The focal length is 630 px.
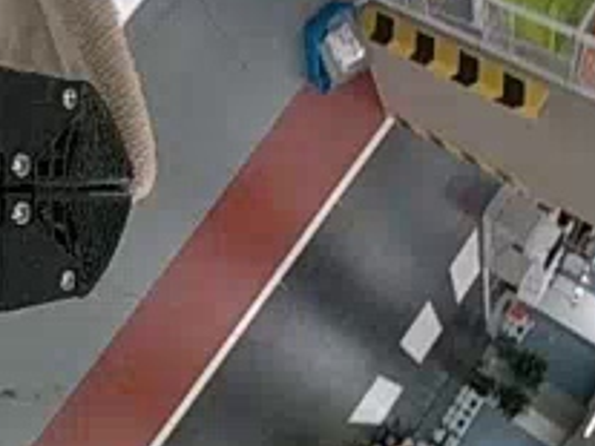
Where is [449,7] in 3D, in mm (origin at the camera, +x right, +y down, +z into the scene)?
(555, -785, 2196)

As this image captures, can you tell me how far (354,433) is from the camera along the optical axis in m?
7.110

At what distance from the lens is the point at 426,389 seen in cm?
974.7

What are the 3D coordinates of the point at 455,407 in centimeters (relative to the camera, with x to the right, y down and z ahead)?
(342.2, 395.5, 1348.9)

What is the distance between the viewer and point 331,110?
2.669 metres

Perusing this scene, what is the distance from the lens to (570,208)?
262.3 centimetres

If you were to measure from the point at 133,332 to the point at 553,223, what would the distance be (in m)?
6.389

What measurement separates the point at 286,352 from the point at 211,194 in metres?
1.818

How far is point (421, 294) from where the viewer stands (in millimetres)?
6135

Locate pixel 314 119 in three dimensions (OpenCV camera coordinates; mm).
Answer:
(75, -433, 2583)

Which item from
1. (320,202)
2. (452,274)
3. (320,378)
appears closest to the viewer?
(320,202)

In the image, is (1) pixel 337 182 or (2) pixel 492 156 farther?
(1) pixel 337 182

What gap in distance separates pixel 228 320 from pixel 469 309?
22.843ft

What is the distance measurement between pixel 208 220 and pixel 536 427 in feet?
41.067

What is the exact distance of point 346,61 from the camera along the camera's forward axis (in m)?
2.219

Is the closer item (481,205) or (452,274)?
(481,205)

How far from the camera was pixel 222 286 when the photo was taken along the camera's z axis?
272.5 centimetres

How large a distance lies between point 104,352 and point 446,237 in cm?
411.6

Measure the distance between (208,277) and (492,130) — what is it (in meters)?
1.303

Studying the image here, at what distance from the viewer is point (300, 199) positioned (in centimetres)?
290.0

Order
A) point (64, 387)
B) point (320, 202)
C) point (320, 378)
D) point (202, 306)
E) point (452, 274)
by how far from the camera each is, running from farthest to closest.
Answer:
1. point (452, 274)
2. point (320, 378)
3. point (320, 202)
4. point (202, 306)
5. point (64, 387)

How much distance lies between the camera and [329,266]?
12.049 ft

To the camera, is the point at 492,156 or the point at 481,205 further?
the point at 481,205
